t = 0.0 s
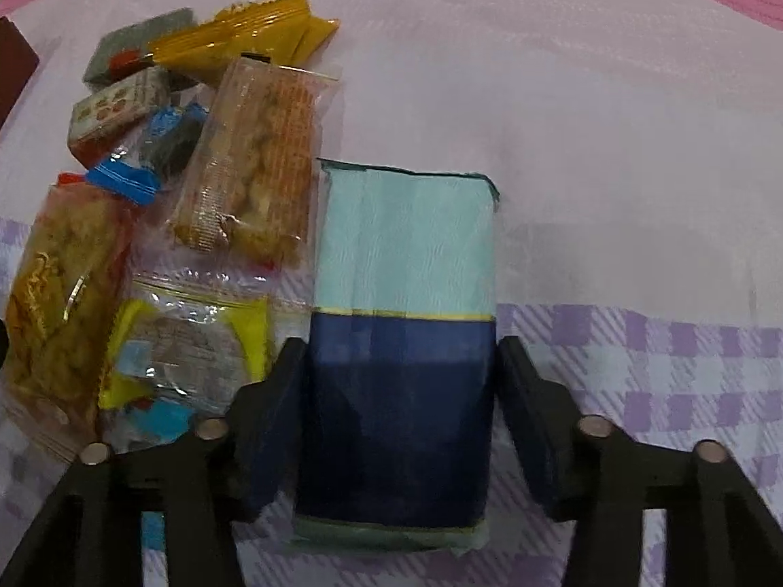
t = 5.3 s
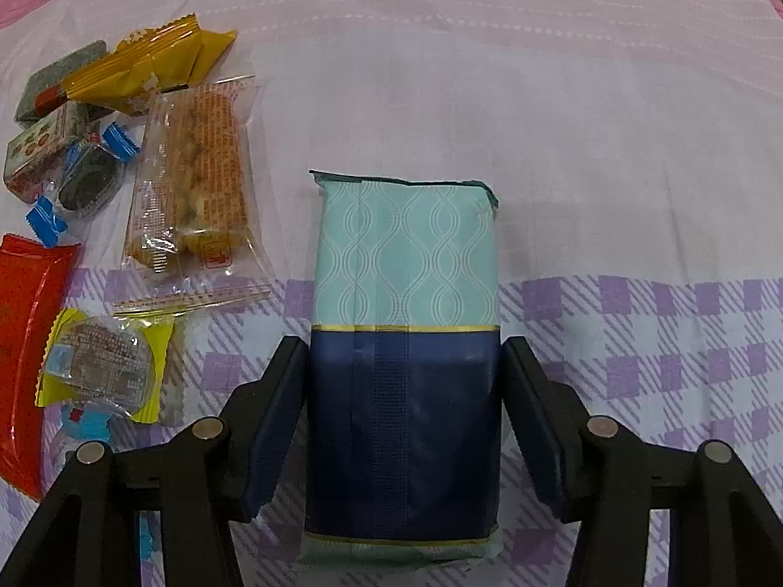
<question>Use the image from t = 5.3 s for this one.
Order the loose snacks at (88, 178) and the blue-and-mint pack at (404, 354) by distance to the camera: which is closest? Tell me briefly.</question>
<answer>Looks like the blue-and-mint pack.</answer>
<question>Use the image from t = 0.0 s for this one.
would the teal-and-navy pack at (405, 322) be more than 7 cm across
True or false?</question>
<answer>False</answer>
